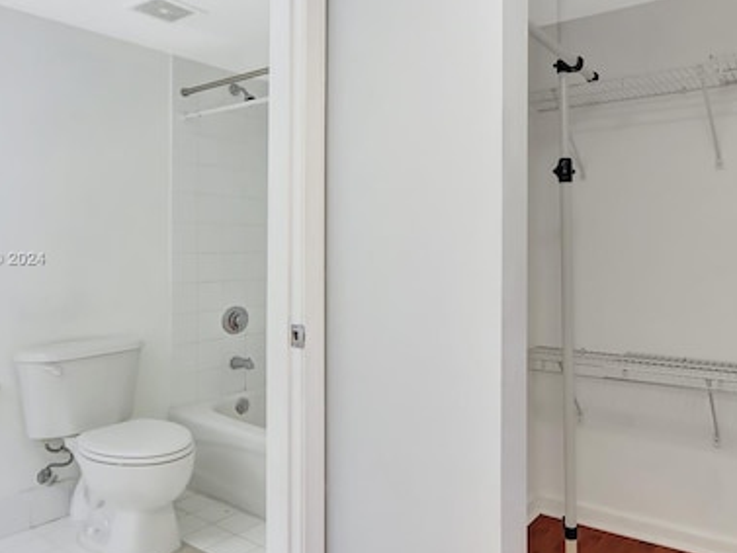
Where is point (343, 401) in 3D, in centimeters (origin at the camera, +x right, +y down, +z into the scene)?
(-6, 32, 148)

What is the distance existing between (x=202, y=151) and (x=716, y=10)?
2.42 meters

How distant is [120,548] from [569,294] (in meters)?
1.91

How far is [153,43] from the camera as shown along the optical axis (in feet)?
9.13

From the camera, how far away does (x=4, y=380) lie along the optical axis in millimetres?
2478

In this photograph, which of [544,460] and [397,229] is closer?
[397,229]

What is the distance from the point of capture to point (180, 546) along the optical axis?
7.80 feet

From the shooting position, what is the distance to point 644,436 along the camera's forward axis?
2.27 metres

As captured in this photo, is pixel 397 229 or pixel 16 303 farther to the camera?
pixel 16 303

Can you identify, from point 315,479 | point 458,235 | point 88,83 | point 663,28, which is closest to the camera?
point 458,235

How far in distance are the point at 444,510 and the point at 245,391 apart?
80.1 inches

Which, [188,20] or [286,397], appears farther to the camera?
[188,20]

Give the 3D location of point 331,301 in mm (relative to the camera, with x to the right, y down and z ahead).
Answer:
(-88, 64, 1492)

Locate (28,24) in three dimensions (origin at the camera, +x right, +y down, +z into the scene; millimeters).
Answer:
(-1388, -1043, 2484)

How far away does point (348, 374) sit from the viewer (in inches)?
57.7

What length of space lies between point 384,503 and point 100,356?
1.64m

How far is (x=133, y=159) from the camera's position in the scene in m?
2.82

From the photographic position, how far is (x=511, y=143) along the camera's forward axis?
3.98 ft

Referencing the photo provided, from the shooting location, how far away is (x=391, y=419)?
138cm

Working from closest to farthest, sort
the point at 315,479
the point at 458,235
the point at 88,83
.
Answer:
the point at 458,235, the point at 315,479, the point at 88,83

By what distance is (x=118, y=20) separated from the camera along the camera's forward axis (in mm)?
2510

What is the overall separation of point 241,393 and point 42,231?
4.02ft

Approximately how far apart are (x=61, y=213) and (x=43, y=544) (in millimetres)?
1336
